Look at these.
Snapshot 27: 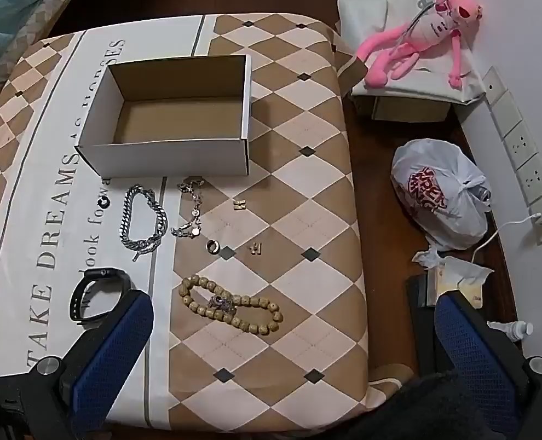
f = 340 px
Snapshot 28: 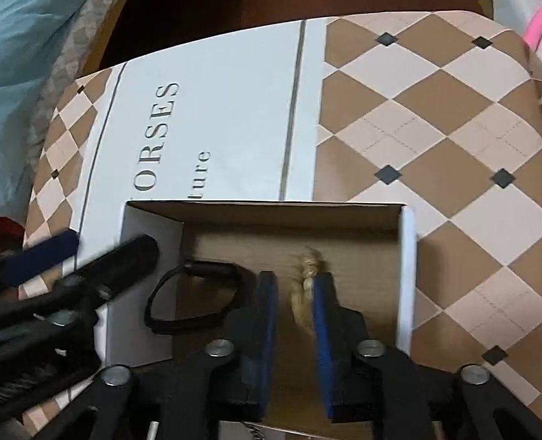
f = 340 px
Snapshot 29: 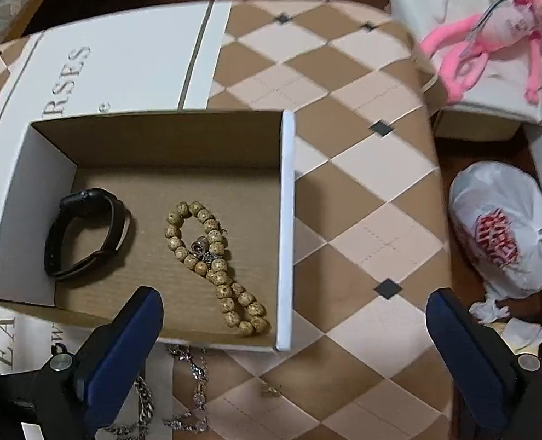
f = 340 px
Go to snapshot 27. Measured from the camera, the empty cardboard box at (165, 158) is 329mm away.
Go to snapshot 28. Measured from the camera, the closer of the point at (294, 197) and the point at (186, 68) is the point at (294, 197).
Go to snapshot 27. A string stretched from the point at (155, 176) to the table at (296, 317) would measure 215mm.
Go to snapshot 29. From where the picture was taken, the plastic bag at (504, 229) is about 473mm away.
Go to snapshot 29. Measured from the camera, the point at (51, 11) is 950mm away.
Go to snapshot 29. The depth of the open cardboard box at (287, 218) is 152mm.
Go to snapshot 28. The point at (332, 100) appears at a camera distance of 248mm.
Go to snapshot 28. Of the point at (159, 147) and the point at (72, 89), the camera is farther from the point at (72, 89).
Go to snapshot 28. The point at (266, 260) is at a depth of 242mm.
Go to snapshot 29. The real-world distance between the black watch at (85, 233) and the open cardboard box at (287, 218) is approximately 166mm.
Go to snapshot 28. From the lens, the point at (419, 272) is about 204mm away.
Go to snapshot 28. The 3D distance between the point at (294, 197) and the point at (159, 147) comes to 145mm.
